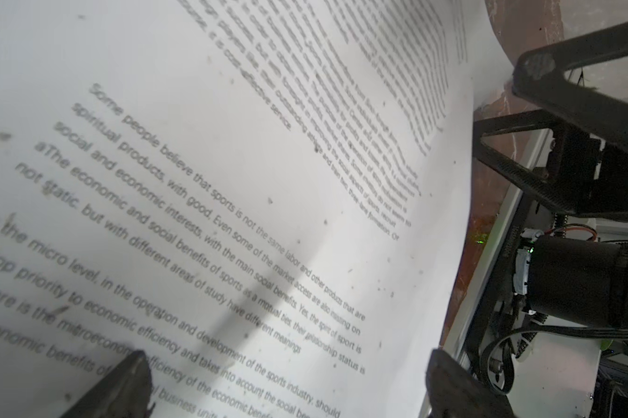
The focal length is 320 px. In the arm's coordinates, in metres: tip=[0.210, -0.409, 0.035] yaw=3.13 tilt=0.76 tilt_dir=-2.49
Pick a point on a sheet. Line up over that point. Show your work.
Sheet: at (155, 113)
Spot straight below the gripper: (236, 334)
Error right in the picture ~ -0.029 m
Error up in the picture ~ 0.073 m
Picture right, in the arm's axes = (cos(yaw), sin(yaw)) = (cos(3.13), sin(3.13)) = (-1.000, 0.012)
Picture up, in the arm's axes = (-sin(yaw), cos(yaw)) = (-0.012, -1.000)
Move = error right * picture right + error up * picture up = -0.029 * (-1.000, 0.012) + 0.073 * (-0.012, -1.000) = (0.028, -0.073) m
Target = tip + move = (0.210, -0.409) + (0.028, -0.073) = (0.238, -0.482) m
Distance to move = sqrt(0.028**2 + (-0.073)**2) = 0.078 m
Lined up before the move (within 0.02 m)? 0.078 >= 0.02, so no
